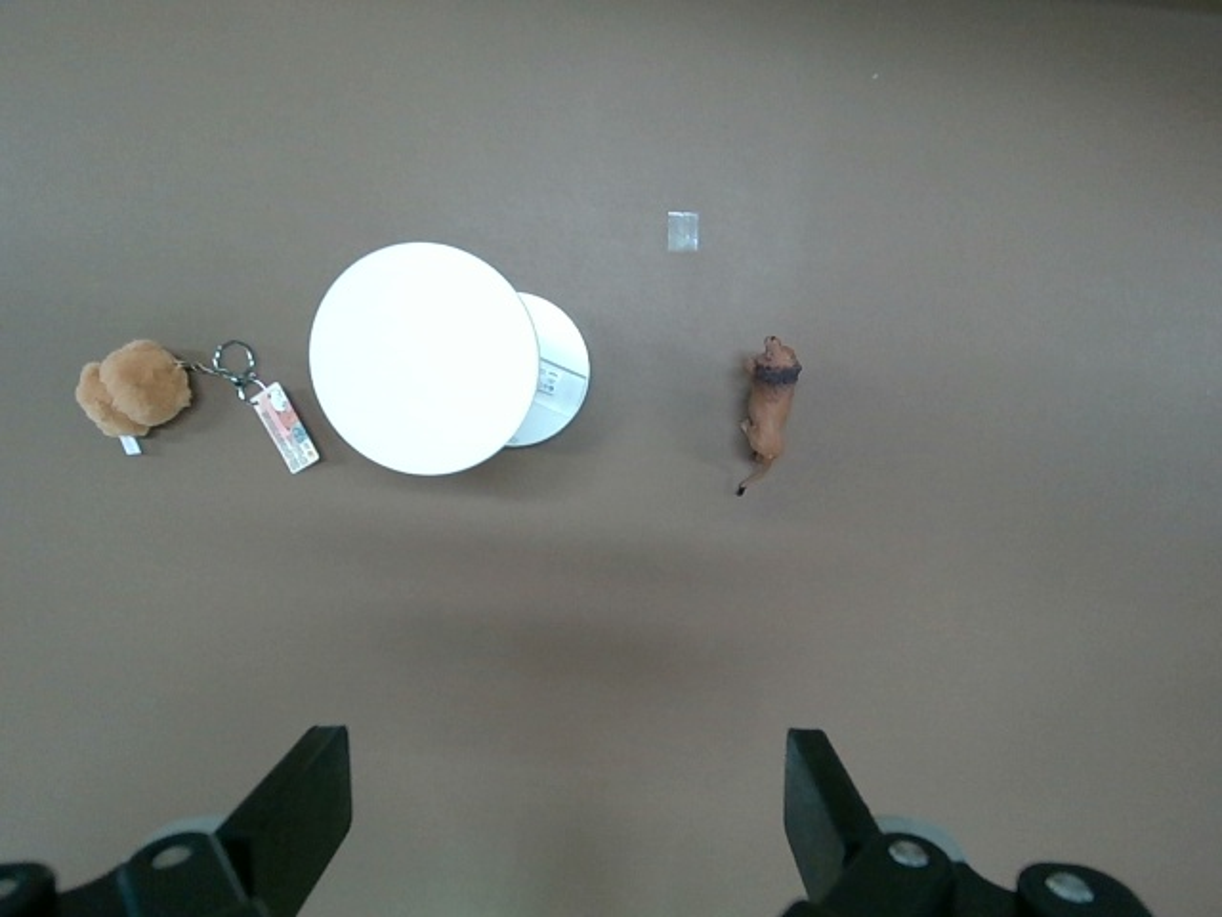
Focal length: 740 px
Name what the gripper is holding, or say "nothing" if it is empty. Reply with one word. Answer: Nothing
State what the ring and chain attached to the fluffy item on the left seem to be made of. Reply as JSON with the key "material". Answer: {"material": "metal"}
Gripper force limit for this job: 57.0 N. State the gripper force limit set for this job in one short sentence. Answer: The gripper force limit is 57.0 N.
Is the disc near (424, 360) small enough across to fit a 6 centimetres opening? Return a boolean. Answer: false
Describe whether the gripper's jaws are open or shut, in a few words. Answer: Open, spread wide apart
